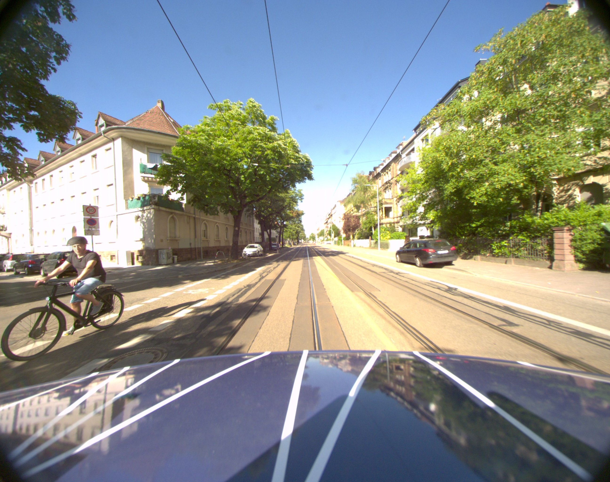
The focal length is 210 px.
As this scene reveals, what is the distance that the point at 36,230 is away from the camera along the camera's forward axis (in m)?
26.2

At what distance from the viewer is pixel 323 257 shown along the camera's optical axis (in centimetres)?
2226

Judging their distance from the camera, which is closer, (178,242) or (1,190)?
(178,242)

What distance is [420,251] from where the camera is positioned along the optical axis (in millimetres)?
11477

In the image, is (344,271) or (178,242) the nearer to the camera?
(344,271)

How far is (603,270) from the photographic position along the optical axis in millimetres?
7993

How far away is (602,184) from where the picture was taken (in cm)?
1129

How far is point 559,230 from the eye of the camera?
8296 mm

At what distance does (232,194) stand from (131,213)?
788 centimetres

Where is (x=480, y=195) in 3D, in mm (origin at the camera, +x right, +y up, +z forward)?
(8550, 2327, 10528)

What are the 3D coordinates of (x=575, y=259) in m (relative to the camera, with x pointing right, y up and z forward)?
(10.06, -0.58, 7.99)

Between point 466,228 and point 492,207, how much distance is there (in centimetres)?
279

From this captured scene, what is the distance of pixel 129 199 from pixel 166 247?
4.49 m

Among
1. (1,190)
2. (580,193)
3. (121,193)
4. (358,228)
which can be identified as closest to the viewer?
(580,193)

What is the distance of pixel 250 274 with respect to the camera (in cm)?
1170

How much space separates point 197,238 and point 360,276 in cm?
1651

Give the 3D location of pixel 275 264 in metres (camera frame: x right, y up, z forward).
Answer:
(-2.28, -1.58, 15.89)

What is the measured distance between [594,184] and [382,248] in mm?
17797

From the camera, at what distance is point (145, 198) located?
49.5 ft

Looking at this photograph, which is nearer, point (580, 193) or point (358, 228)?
point (580, 193)

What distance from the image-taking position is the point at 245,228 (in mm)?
36045

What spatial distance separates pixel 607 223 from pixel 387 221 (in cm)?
3052

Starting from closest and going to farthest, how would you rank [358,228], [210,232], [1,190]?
[210,232] < [1,190] < [358,228]
